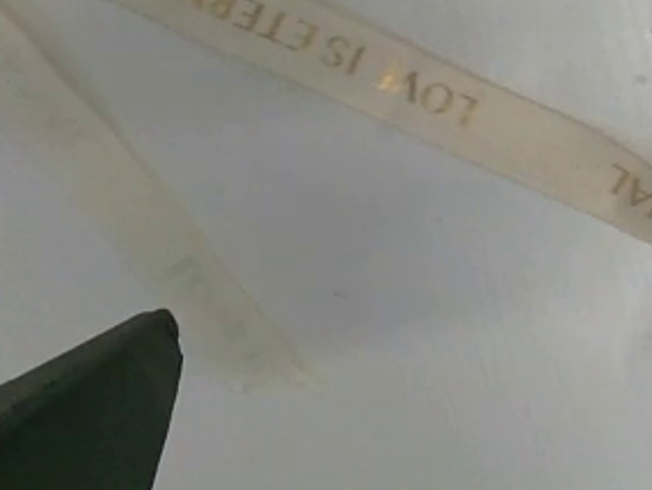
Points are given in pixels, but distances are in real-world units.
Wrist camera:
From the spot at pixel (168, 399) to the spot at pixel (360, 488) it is 17.8 centimetres.
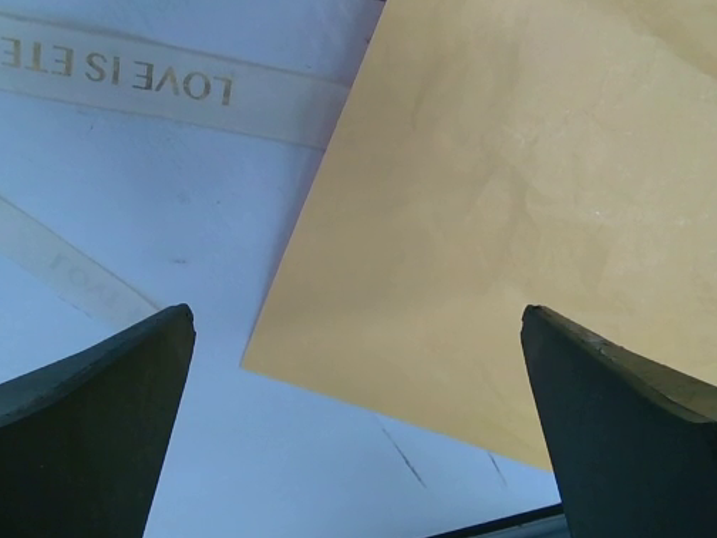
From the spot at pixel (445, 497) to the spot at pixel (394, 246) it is 15.9 centimetres.
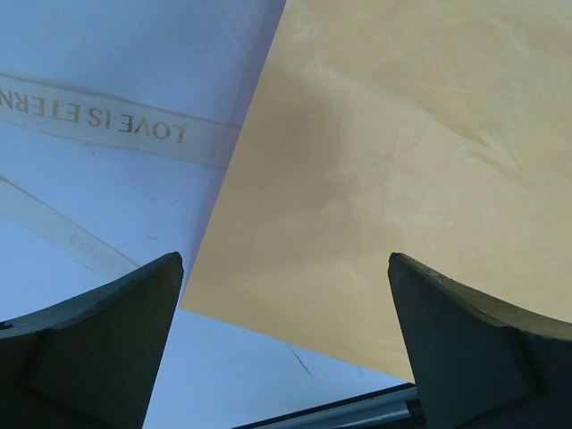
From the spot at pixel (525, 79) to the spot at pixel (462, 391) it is 15.5 centimetres.
